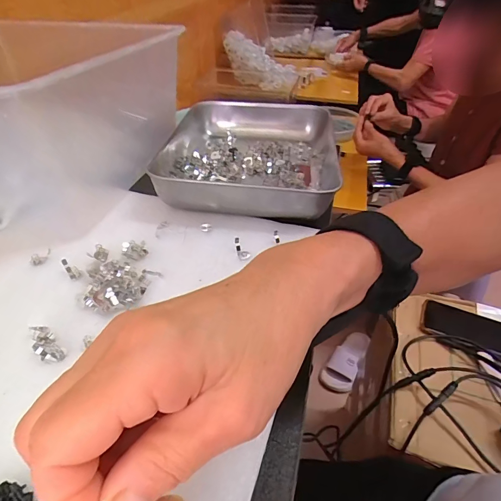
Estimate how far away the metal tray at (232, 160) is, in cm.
44.5
